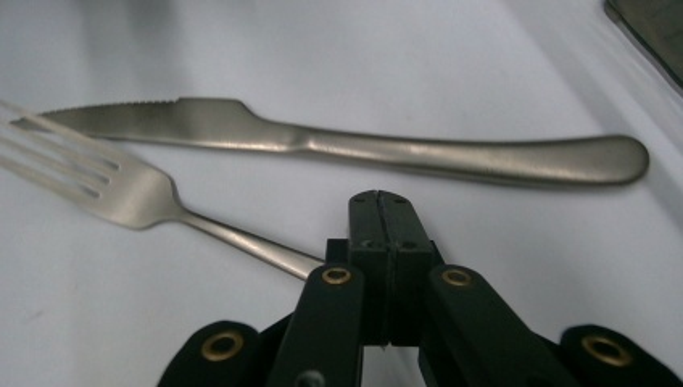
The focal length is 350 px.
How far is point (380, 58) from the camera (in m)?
0.136
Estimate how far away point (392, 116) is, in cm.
12.6
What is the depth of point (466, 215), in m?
0.110
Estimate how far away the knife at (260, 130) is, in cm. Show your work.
Physical span ≈ 21.5 cm
Endpoints: (49, 111), (645, 167)
Apparent span = sqrt((645 - 49)^2 + (167 - 111)^2) = 599 px
Depth = focal length * physical span / apparent span = 350 * 21.5 / 599 = 12.6 cm
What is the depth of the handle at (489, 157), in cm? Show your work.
Physical span ≈ 10.2 cm
Endpoints: (322, 153), (648, 161)
Apparent span = sqrt((648 - 322)^2 + (161 - 153)^2) = 326 px
Depth = focal length * physical span / apparent span = 350 * 10.2 / 326 = 11.0 cm
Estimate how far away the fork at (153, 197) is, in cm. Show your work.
Physical span ≈ 2.1 cm
Endpoints: (139, 229), (164, 173)
Apparent span = sqrt((164 - 139)^2 + (229 - 173)^2) = 61 px
Depth = focal length * physical span / apparent span = 350 * 2.1 / 61 = 12.0 cm
